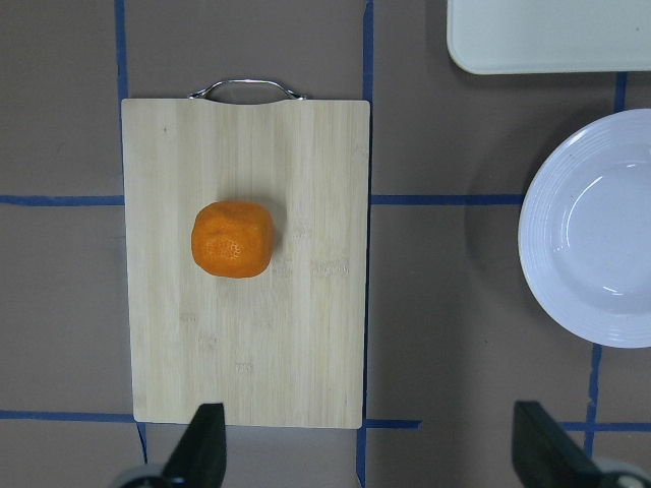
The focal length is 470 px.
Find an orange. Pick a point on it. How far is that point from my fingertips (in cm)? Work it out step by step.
Where the fingertips would meet: at (364, 414), depth ≈ 16.0 cm
Orange: at (234, 239), depth ≈ 41.0 cm
Ahead = object depth - fingertip depth = 41.0 - 16.0 = 25.0 cm
Right of the fingertips ≈ -9.5 cm
Down from the fingertips ≈ -6.2 cm
Total distance = sqrt(ahead^2 + right^2 + down^2) = sqrt(25.0^2 + (-9.5)^2 + (-6.2)^2) = 27.5 cm
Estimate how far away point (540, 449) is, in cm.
12.7
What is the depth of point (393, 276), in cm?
47.9
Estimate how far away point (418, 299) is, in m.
0.482
